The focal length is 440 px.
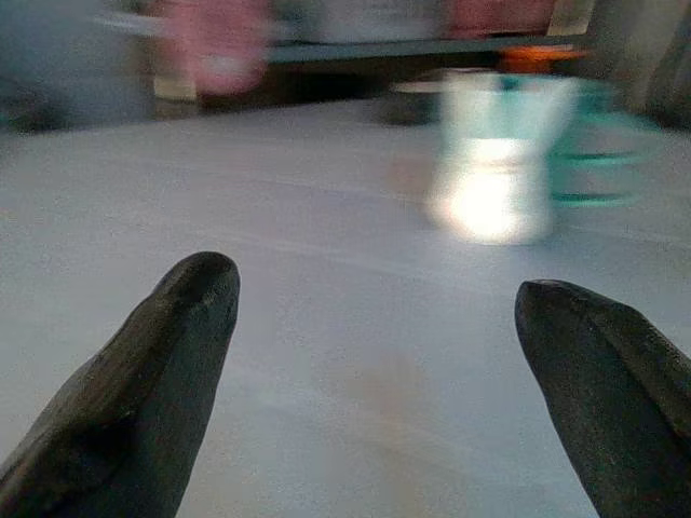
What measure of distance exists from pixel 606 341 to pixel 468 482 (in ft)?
0.319

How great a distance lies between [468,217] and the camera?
0.899 feet

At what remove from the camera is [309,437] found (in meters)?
0.163

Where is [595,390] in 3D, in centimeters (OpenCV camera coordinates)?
(4.2, 2.3, 7.3)

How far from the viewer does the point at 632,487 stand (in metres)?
0.064

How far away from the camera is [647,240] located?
0.301 meters

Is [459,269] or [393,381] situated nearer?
[393,381]

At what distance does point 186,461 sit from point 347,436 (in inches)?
4.01

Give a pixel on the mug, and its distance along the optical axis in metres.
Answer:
[496,163], 0.245 metres

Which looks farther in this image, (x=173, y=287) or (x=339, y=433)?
(x=339, y=433)

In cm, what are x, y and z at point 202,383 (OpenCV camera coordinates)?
(-2.6, 2.3, 7.7)

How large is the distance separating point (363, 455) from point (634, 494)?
107 millimetres

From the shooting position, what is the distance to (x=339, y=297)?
9.46 inches

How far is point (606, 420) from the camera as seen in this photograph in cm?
7.0

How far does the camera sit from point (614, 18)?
0.821m

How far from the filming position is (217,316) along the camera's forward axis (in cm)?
8.6

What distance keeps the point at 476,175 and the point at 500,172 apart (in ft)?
0.049

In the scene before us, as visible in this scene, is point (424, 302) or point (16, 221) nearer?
point (424, 302)
